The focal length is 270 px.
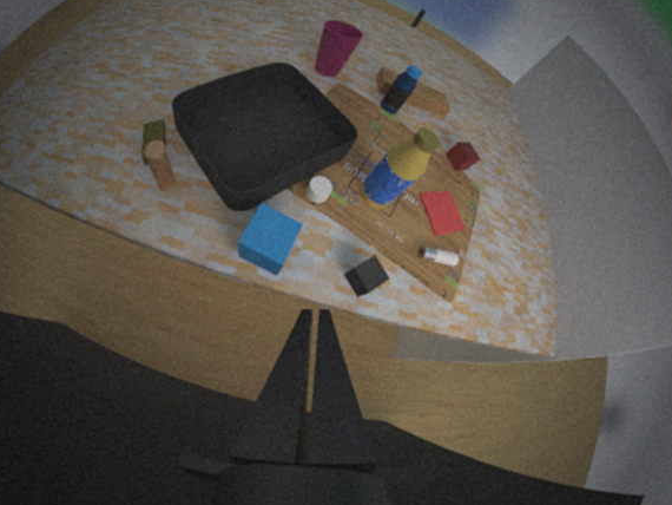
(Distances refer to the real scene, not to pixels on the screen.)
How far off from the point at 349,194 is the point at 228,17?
59.5cm

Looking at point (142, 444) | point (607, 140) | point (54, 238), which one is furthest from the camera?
point (54, 238)

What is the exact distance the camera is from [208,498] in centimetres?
23.2

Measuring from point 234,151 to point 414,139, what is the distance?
0.248 m

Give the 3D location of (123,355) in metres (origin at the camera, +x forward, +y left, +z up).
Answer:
(0.804, 0.871, -0.420)

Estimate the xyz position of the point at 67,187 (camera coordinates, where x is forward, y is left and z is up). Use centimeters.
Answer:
(25.0, 39.8, 10.0)

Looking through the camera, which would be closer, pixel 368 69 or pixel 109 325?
pixel 368 69

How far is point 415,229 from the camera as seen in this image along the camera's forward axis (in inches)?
16.62

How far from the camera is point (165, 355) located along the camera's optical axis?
0.879 metres

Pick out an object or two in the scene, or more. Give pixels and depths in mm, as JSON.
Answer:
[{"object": "bottle", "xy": [399, 169], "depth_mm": 316}, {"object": "cylinder", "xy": [159, 165], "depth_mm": 255}, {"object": "battery", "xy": [437, 255], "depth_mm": 396}, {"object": "tray", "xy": [261, 132], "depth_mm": 377}, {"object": "cap", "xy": [318, 189], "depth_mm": 358}, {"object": "cube", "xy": [269, 238], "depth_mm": 283}]

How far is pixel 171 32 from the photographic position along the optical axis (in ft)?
1.293

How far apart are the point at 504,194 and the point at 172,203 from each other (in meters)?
0.686

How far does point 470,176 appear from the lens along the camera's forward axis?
53.2cm

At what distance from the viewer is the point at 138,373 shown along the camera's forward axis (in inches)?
27.13

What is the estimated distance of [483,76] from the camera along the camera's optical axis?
2.742 feet

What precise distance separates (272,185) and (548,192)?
2.660ft

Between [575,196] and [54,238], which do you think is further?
[54,238]

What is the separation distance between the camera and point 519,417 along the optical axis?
1378 millimetres
